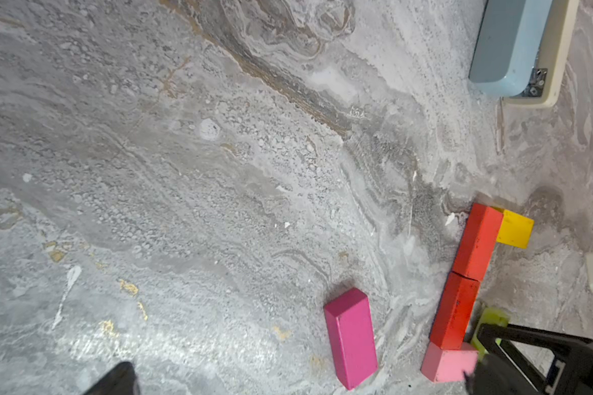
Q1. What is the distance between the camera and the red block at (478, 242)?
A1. around 11.2 in

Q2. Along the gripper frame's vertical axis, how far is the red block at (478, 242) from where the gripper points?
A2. down: 3.4 in

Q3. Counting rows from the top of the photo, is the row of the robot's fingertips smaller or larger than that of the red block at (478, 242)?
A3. larger

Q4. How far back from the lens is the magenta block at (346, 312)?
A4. around 8.7 in

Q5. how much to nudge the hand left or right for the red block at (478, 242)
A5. right: 5.7 in

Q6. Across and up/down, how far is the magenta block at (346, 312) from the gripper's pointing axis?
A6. right: 1.0 in, then down: 3.3 in

